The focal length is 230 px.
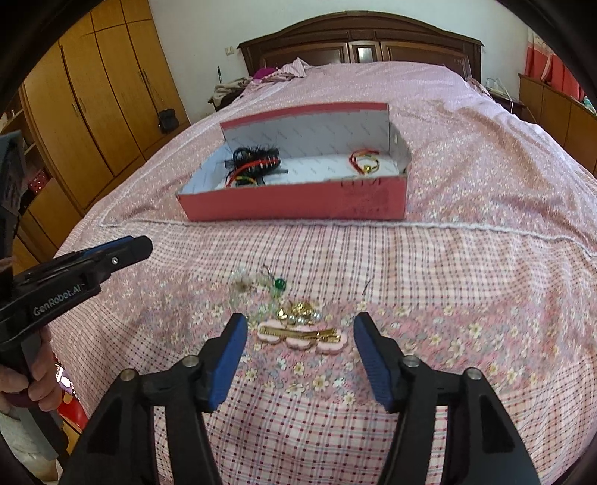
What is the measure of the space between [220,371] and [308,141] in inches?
13.59

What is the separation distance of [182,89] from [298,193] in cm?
264.2

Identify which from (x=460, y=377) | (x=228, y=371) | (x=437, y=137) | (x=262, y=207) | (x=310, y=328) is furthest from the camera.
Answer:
(x=437, y=137)

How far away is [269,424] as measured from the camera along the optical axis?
117 millimetres

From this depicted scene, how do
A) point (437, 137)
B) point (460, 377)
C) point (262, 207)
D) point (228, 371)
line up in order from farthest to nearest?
point (437, 137), point (262, 207), point (228, 371), point (460, 377)

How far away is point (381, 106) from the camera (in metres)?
0.247

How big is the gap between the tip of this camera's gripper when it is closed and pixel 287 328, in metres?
0.039

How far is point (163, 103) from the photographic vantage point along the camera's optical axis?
1.609 meters

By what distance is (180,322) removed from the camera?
0.188m

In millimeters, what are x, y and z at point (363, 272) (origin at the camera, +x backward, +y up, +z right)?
(-185, -12, 53)

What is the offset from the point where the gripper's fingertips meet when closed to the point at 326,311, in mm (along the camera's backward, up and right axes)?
(-42, -4, 20)

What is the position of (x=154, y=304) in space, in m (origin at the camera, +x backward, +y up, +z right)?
(-0.209, -0.049, -0.156)

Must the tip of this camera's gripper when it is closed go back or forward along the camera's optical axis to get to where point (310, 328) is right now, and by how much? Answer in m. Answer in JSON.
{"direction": "forward", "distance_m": 0.034}

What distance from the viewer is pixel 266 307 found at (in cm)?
18.2

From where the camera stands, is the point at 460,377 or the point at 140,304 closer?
the point at 460,377

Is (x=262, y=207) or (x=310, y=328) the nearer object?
(x=310, y=328)

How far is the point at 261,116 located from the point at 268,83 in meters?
1.284

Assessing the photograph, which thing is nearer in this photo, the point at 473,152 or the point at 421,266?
the point at 421,266

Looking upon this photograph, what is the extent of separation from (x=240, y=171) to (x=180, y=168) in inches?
10.45

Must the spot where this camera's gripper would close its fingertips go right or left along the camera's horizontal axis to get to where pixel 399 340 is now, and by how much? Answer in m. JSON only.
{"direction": "right", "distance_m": 0.066}

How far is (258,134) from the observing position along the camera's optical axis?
332 millimetres

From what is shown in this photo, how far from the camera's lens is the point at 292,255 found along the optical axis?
21.2cm

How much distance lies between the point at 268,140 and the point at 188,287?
0.870 ft

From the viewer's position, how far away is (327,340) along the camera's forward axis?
15.3 centimetres

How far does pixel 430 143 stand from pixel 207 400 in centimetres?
42.4

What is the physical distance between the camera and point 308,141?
1.081 ft

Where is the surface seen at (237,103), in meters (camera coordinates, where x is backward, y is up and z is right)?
(-0.968, 0.811, -0.321)
